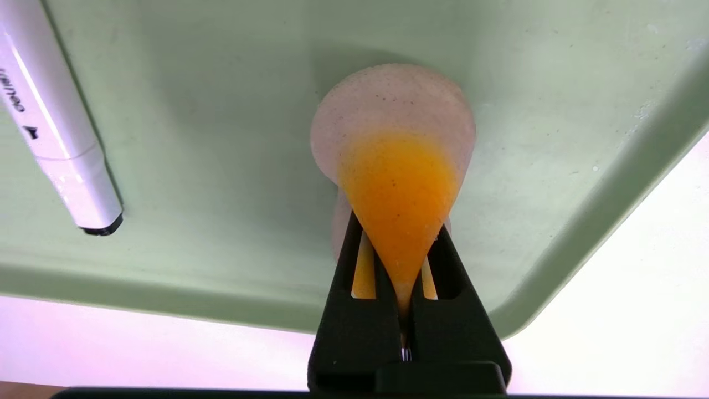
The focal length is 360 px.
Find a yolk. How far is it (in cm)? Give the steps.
Location: (397, 173)
Endpoints: (367, 234), (456, 194)
Span in pixels = sqrt((456 - 367)**2 + (234 - 194)**2) = 98 px
Real span ~ 2.4 cm
Distance = focal length * real span / span in pixels = 360 * 2.4 / 98 = 8.8 cm
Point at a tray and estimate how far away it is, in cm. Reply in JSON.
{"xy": [207, 75], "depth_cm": 10.9}
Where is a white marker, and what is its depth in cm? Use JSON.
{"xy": [37, 89], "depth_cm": 9.7}
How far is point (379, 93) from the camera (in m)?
0.09
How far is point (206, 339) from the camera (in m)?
0.20
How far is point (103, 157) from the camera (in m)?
0.12
